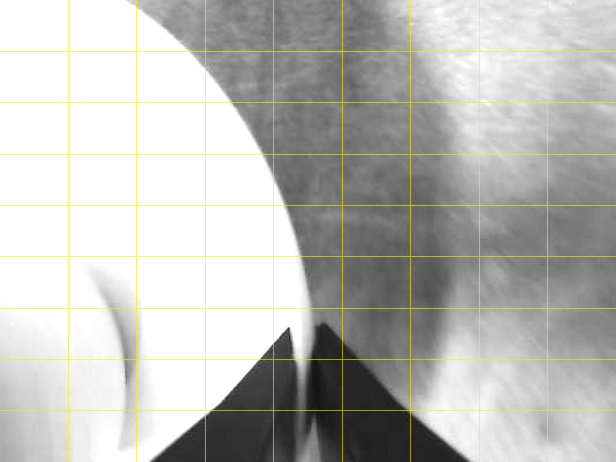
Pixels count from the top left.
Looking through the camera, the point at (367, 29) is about 16.2cm away.
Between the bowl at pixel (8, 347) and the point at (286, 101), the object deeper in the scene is the point at (286, 101).
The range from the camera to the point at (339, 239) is 16.5cm.
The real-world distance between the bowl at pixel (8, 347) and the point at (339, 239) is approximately 9.4cm.
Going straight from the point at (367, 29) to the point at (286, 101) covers 3.6cm.
